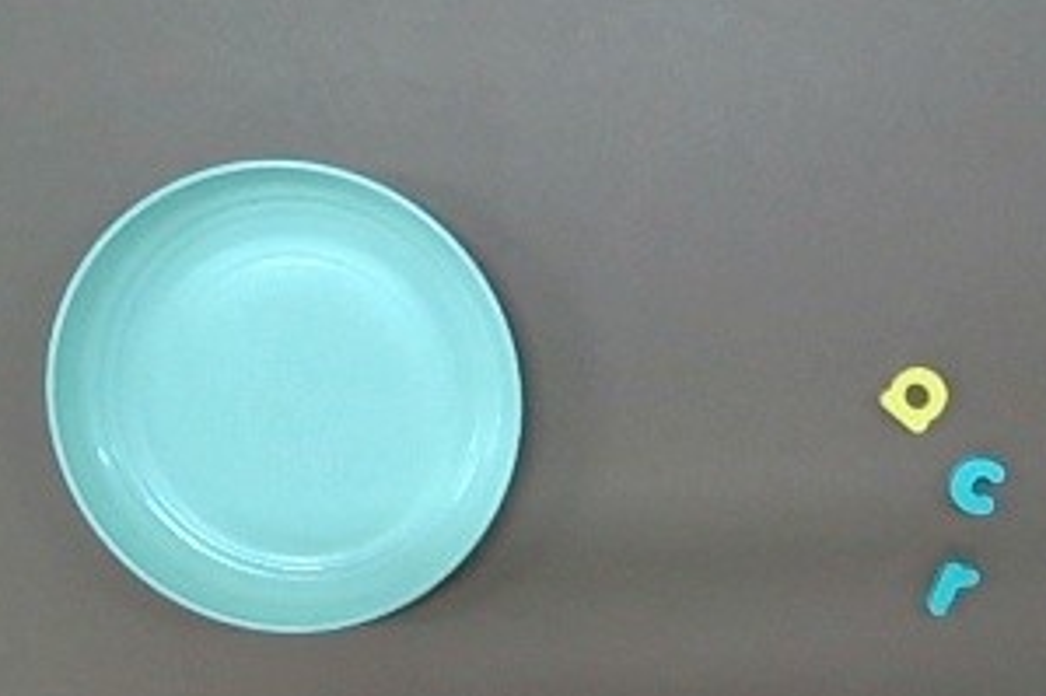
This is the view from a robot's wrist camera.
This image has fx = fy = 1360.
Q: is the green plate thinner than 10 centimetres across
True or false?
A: false
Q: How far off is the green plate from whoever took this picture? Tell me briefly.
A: Relative to the camera, the green plate sits at a depth of 58.0 centimetres.
